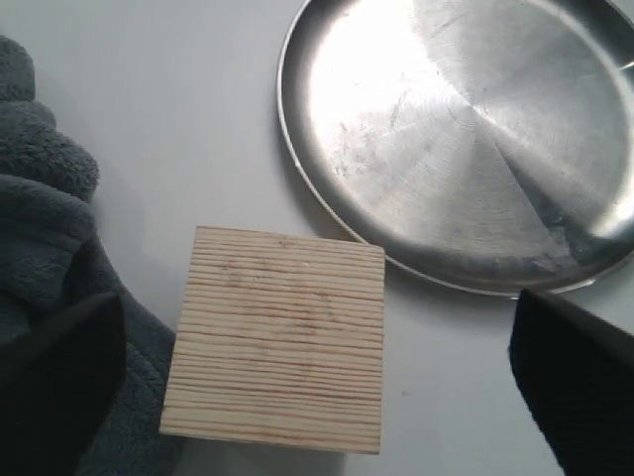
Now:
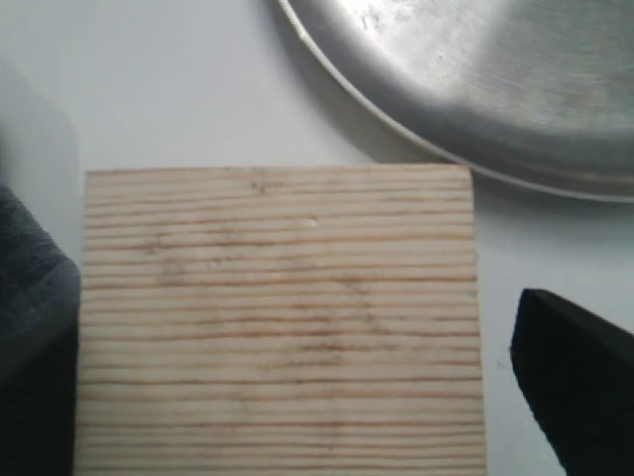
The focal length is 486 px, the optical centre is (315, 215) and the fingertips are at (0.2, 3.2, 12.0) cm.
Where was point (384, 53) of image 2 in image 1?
[348, 190]
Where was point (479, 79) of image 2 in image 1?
[402, 213]
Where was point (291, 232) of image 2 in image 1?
[296, 267]
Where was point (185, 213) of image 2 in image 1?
[244, 252]
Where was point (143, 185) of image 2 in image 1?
[225, 236]
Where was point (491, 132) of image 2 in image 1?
[406, 243]
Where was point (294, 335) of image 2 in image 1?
[292, 318]
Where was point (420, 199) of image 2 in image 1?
[360, 259]
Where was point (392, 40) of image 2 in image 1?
[353, 183]
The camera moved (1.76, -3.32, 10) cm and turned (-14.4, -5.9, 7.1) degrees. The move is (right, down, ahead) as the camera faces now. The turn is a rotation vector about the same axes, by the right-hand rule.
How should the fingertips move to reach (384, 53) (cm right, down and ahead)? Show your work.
In image 1: (348, 190)
Lens distortion: small
With the camera's turn undone = (348, 190) rotated by (14.4, 5.9, -7.1) degrees = (390, 55)
Disparity in x = 390 − 384 = 6 px, too small to triangulate
Depth by eye ≈ 18.5 cm
Right of the camera = (x − centre x) × depth ÷ focal length = (384 − 315) × 18.5 ÷ 486 = 2.6 cm
Down from the camera = (y − centre y) × depth ÷ focal length = (53 − 215) × 18.5 ÷ 486 = -6.2 cm
From the fingertips = (right, down, depth) − fingertips = (2.6, -6.2, 18.5) − (0.2, 3.2, 12.0) = (2.4, -9.4, 6.5) cm
Would the fingertips close on that exact spot? no
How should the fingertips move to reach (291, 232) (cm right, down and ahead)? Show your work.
In image 1: (296, 267)
Lens distortion: small
With the camera's turn undone = (296, 267) rotated by (14.4, 5.9, -7.1) degrees = (345, 143)
Disparity in y = 143 − 232 = -89 px
Pixels from centre = 143 − 215 = -72 px
Depth = (focal length × move down − pixels from centre × move ahead) ÷ disparity = (486 × (-3.32) − (-72) × 10) ÷ (-89) = (-1613.52 − (-720)) ÷ (-89) = -893.52 ÷ (-89) = 10.0 cm
Right of the camera = (x − centre x) × depth ÷ focal length = (291 − 315) × 10.0 ÷ 486 = -0.5 cm
Down from the camera = (y − centre y) × depth ÷ focal length = (232 − 215) × 10.0 ÷ 486 = 0.3 cm
From the fingertips = (right, down, depth) − fingertips = (-0.5, 0.3, 10.0) − (0.2, 3.2, 12.0) = (-0.7, -2.9, -2.0) cm
Would the fingertips close on that exact spot? no
